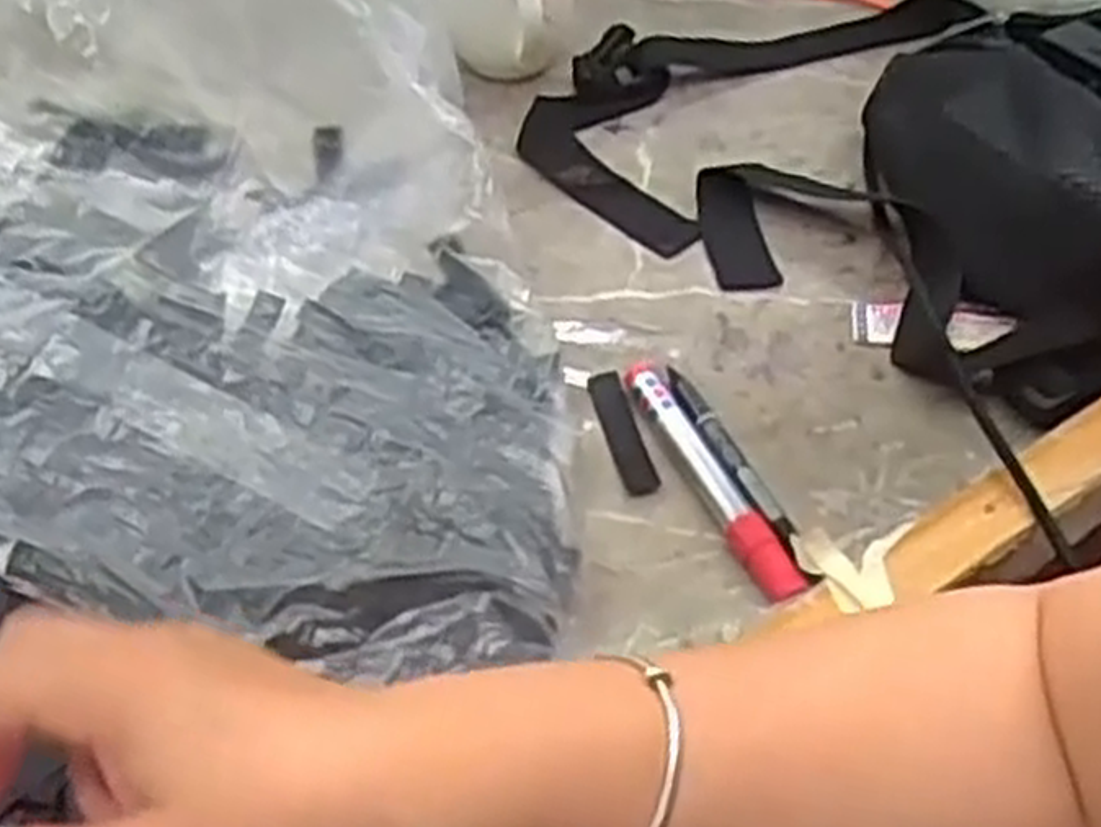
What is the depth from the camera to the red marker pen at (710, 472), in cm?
54.7
